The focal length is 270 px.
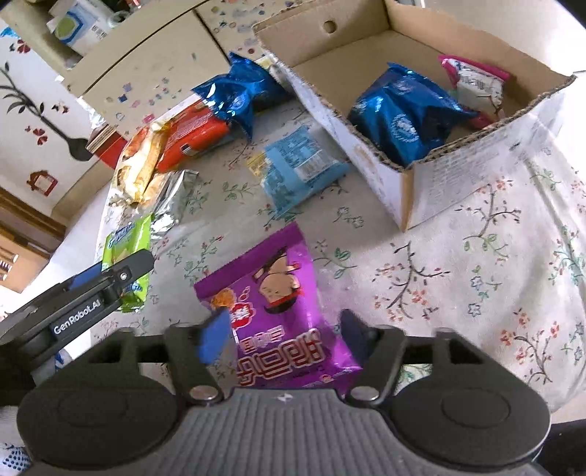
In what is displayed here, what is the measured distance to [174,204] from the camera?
0.261 meters

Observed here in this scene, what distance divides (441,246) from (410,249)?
0.89 inches

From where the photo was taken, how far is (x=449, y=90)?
19.9 cm

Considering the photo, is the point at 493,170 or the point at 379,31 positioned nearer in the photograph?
the point at 493,170

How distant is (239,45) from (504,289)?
1.621 feet

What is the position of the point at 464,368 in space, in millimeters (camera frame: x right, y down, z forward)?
(49, 32, 58)

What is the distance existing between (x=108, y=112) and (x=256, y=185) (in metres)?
0.406

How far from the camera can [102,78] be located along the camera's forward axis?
1.090ft

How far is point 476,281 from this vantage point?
14.7 cm

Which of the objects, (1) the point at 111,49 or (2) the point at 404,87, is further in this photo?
(1) the point at 111,49

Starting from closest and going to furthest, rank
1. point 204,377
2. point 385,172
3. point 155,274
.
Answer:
1. point 204,377
2. point 385,172
3. point 155,274

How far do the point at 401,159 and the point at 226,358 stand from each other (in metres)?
0.187

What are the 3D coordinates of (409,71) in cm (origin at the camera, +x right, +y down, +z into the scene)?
(9.4, -13.4, 15.7)

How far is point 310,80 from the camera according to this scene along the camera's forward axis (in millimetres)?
276

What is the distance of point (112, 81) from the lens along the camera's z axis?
1.138 feet

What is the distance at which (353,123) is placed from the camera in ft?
0.583

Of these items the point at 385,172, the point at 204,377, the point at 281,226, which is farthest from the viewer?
the point at 281,226

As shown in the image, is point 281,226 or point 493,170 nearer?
point 493,170

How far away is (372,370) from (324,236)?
14.2cm

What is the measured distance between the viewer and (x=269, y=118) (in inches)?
11.22

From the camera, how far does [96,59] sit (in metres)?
0.296

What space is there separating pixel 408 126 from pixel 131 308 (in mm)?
238

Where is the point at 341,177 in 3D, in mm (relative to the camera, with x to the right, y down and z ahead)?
(46, -59, 214)
